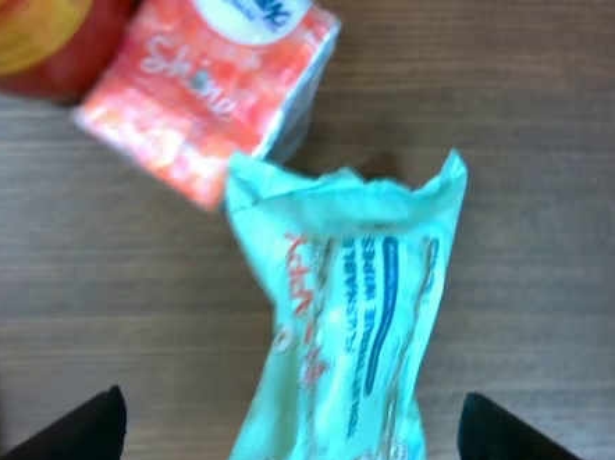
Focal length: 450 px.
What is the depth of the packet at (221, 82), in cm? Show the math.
Actual size ≈ 6.4 cm
Endpoints: (131, 26), (304, 134)
Size in the image = sqrt((304 - 131)^2 + (134 - 26)^2) = 204 px
Distance = focal length * actual size / size in the image = 450 * 6.4 / 204 = 14.1 cm
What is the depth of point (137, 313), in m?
0.173
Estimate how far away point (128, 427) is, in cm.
17.9
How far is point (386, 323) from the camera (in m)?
0.132
